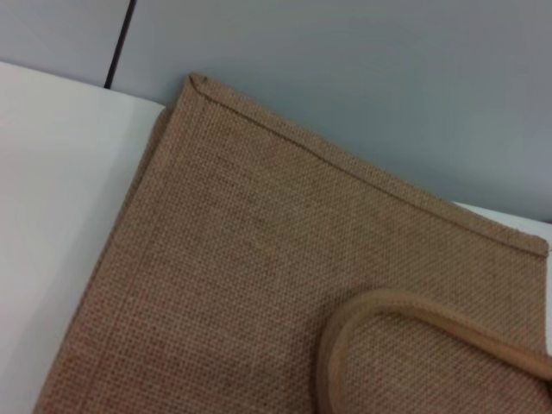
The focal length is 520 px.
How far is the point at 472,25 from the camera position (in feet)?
0.911

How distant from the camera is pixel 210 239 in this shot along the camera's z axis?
0.272m

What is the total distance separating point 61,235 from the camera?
0.252 meters

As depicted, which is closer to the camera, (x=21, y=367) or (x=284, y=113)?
(x=21, y=367)

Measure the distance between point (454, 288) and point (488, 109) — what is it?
4.40 inches

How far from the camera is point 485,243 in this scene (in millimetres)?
349

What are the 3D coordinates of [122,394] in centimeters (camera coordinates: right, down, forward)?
(-6.2, 7.8, 22.3)

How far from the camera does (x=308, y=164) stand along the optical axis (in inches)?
12.51

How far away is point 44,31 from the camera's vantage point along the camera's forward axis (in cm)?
28.4

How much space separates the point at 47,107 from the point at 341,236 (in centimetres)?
17.7

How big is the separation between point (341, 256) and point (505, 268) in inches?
4.86

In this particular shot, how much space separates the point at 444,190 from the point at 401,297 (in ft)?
0.403

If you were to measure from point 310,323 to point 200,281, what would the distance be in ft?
0.201

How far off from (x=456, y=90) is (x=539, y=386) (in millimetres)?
183

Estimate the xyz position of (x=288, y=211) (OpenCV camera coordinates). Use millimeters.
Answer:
(10, 1, 299)

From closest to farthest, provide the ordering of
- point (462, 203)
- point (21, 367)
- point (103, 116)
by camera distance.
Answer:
point (21, 367) < point (103, 116) < point (462, 203)

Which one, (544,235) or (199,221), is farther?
(544,235)

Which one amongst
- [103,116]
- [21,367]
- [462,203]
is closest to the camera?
[21,367]

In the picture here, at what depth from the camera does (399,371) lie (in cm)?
27.9

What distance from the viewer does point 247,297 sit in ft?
0.871

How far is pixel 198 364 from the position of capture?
0.242 meters

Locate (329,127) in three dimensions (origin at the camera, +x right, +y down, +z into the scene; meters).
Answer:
(0.038, -0.053, 0.336)
